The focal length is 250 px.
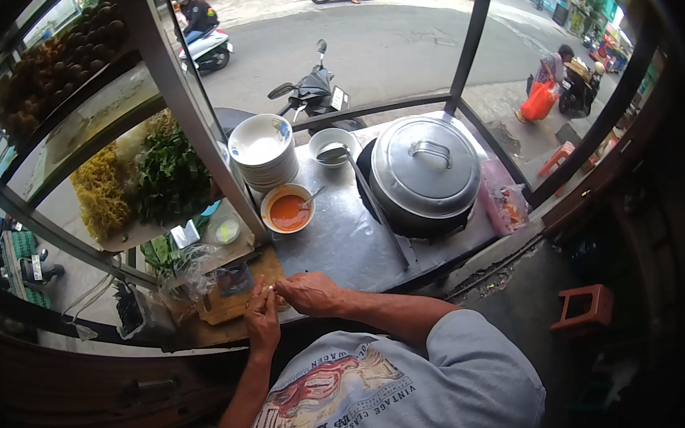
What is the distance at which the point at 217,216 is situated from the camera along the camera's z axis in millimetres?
684

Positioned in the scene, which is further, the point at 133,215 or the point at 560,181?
the point at 560,181

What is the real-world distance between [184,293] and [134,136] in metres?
0.444

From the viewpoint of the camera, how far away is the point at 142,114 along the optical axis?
22.4 centimetres

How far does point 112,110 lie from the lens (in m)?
0.226

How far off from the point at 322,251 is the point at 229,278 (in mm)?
273

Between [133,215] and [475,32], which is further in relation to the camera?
[475,32]

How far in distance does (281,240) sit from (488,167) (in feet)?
2.361

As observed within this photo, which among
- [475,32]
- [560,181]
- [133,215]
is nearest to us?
[133,215]

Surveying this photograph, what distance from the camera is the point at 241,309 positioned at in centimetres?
59.3

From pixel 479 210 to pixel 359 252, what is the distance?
16.66 inches

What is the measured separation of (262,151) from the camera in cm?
62.0

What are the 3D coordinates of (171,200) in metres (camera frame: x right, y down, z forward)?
(-0.313, -0.021, 0.387)

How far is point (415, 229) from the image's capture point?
721 mm

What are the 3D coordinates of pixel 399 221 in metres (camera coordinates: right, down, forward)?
(0.166, 0.021, 0.722)

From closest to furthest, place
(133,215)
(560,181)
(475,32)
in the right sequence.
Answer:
(133,215) < (560,181) < (475,32)

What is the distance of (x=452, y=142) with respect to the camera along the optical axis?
70.0 cm

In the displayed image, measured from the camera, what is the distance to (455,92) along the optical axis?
2.672 feet

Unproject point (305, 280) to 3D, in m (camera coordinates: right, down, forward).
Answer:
(-0.069, 0.128, 0.469)

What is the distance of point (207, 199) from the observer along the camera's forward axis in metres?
0.412

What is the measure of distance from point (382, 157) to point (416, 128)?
0.146 metres

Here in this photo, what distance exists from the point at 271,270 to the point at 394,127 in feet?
1.810
